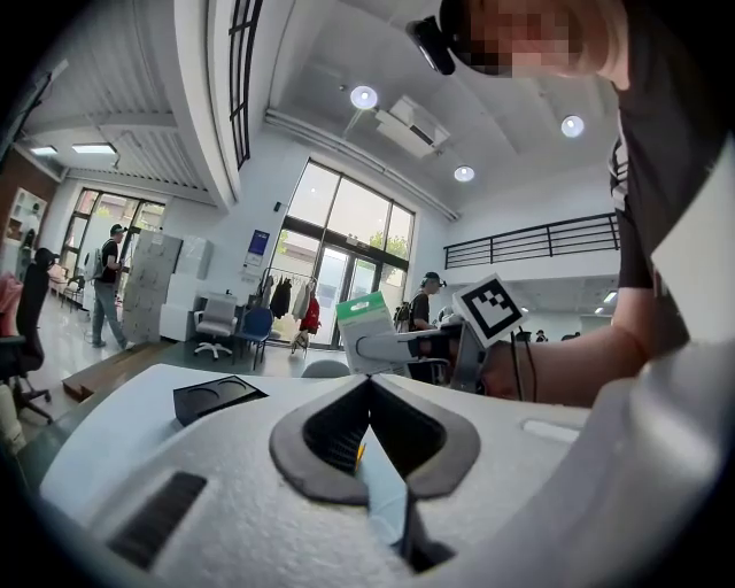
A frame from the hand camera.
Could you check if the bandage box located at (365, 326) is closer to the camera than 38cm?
yes
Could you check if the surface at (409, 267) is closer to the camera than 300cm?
no
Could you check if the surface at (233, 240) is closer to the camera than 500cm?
yes
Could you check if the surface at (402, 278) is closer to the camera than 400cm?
no
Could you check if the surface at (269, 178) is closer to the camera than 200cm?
no
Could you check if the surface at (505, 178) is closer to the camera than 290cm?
no
